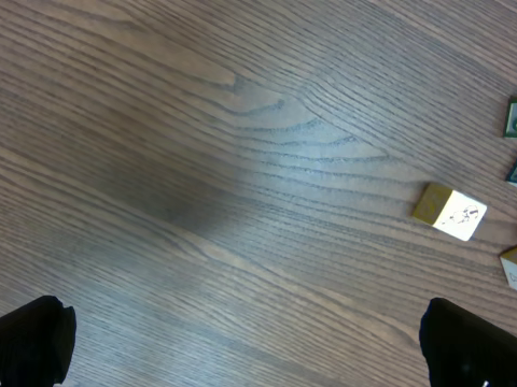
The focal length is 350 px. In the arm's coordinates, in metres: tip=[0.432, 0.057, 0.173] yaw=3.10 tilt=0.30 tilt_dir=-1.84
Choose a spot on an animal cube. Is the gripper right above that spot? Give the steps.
Animal cube: pixel (447, 210)
Spot straight below the gripper: (217, 199)
Error right in the image ≈ 0.165 m
Error up in the image ≈ -0.002 m
Image right, in the arm's axes = (cos(yaw), sin(yaw)) = (cos(3.10), sin(3.10)) = (-0.999, 0.042)
Image up, in the arm's axes = (-sin(yaw), cos(yaw)) = (-0.042, -0.999)
Move = error right × image right + error up × image up = 0.165 × (-0.999, 0.042) + (-0.002) × (-0.042, -0.999) = (-0.165, 0.009) m
New position = tip + move = (0.432, 0.057) + (-0.165, 0.009) = (0.267, 0.066) m
Distance to move = √((-0.165)² + 0.009²) = 0.165 m
Lined up (within 0.02 m)? 0.165 ≥ 0.02, so no
